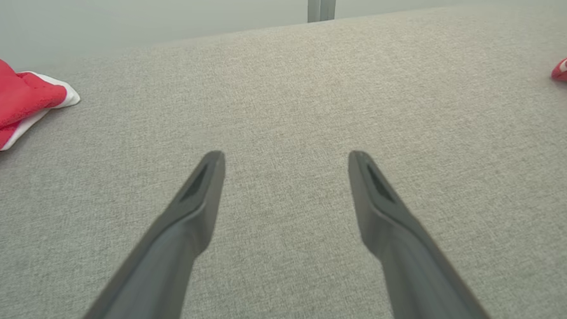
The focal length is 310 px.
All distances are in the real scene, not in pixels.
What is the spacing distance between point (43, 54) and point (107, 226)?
2.191 feet

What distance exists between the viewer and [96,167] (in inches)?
9.30

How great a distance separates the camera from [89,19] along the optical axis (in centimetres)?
62.7

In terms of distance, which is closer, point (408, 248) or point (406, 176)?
point (408, 248)

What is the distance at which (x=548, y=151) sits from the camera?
0.797ft

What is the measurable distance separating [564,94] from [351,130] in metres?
0.219

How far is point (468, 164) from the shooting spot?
0.764 feet

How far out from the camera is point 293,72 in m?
0.327

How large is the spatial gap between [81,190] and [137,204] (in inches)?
1.88

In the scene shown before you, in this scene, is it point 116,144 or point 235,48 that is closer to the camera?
point 116,144

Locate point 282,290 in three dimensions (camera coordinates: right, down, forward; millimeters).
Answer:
(-1, 73, 177)

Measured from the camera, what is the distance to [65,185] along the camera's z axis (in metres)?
0.223

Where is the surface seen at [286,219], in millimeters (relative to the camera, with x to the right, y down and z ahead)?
(2, 38, 203)

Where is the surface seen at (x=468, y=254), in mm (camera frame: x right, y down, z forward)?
(111, 57, 192)

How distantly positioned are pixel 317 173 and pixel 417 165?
2.91 inches

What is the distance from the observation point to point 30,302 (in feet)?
0.554

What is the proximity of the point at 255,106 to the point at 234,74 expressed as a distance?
64 mm

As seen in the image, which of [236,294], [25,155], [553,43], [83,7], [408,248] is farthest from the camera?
[83,7]

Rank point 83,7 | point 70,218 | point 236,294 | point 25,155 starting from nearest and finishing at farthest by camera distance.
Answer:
point 236,294 → point 70,218 → point 25,155 → point 83,7

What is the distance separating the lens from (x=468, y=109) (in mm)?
275

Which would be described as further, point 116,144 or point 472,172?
point 116,144

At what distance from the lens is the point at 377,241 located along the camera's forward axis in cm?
8.5

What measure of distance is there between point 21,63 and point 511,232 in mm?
883
